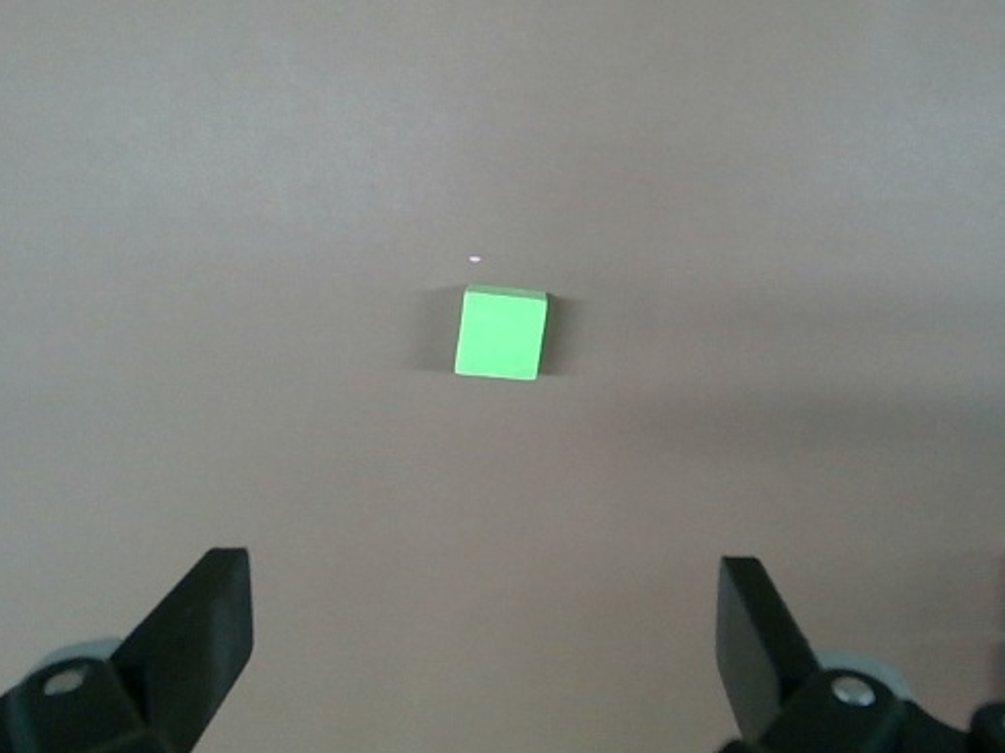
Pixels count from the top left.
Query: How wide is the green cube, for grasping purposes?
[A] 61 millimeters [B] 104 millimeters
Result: A
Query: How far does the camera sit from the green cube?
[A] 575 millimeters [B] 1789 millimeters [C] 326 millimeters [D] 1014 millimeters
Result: A
